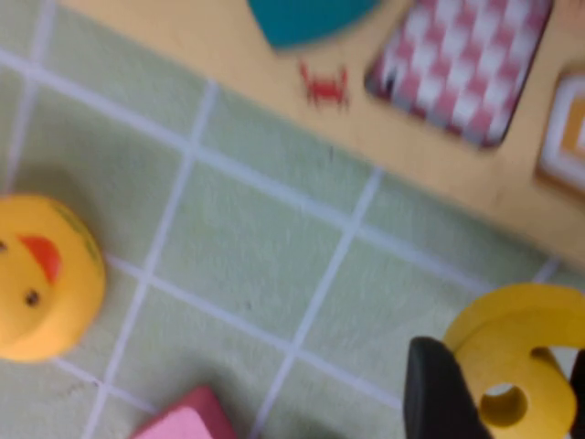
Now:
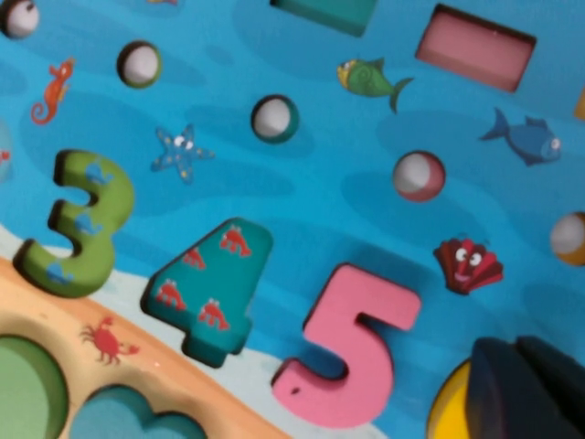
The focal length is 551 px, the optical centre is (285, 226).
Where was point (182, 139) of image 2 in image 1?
out of view
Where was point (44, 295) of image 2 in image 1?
out of view
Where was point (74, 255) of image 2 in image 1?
out of view
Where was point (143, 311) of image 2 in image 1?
out of view
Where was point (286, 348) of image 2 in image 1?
out of view
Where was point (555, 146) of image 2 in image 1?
out of view
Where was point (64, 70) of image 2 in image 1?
out of view
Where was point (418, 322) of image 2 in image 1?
out of view
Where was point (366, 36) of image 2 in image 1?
out of view
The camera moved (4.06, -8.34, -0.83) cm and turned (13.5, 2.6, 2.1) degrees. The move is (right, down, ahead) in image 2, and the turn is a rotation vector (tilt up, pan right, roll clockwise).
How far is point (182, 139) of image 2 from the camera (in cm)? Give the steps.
In image 1: out of view, so can't triangulate
Depth by eye ≈ 15.2 cm
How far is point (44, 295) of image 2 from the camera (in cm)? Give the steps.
In image 1: out of view, so can't triangulate
Depth by eye ≈ 15.9 cm
